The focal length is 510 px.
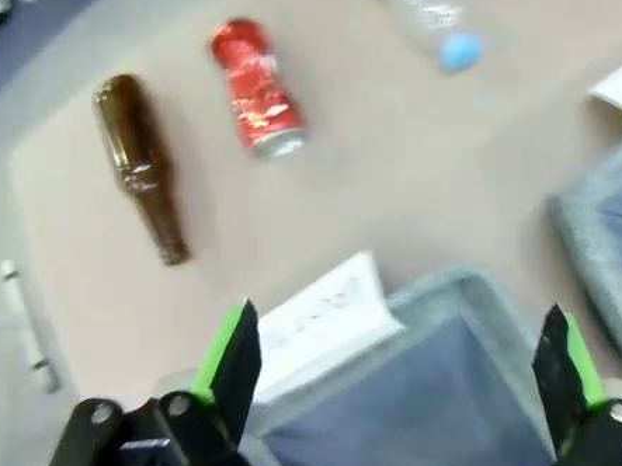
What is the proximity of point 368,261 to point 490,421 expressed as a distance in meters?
0.17

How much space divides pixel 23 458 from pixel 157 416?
6.394ft

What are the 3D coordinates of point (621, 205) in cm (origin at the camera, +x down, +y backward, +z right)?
(-2.0, -37.1, 25.9)

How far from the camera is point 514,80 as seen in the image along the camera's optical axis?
1.329 feet

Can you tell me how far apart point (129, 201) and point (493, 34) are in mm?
390

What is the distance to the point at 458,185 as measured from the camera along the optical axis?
0.41 m

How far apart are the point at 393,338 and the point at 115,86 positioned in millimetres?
348

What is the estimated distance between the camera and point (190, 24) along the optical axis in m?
0.50

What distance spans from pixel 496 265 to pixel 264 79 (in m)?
0.25

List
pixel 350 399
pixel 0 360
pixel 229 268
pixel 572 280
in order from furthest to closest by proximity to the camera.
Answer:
pixel 0 360
pixel 229 268
pixel 350 399
pixel 572 280

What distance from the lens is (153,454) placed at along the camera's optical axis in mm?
95

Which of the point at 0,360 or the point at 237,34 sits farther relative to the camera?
the point at 0,360

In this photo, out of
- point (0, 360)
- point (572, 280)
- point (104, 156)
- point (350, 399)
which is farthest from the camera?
point (0, 360)

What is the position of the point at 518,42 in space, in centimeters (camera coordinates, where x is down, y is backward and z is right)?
(-16.9, -40.6, 18.4)

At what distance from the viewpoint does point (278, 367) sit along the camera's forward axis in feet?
1.19

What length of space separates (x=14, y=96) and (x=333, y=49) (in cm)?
173.0

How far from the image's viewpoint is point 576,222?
0.30 metres

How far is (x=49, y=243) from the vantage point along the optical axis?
20.88 inches

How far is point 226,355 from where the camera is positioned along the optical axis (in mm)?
122

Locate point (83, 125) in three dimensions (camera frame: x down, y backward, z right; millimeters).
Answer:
(-117, -530, -260)

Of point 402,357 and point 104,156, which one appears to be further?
point 104,156

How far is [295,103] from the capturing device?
0.46 meters

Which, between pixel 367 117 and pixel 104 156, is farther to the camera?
pixel 104 156
